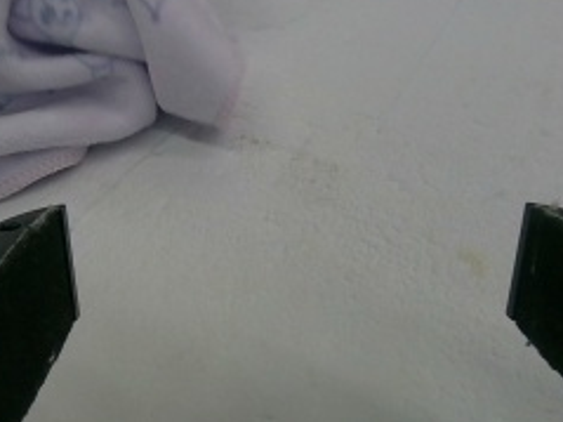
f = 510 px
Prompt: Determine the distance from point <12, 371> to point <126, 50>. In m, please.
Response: ~0.147 metres.

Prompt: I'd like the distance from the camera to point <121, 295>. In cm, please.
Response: ~15.2 centimetres.

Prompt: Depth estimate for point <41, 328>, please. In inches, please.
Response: ~3.2 inches.

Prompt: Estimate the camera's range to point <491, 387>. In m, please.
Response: ~0.130 metres.

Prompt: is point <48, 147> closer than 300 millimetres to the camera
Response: Yes.

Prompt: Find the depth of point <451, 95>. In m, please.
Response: ~0.221 metres.

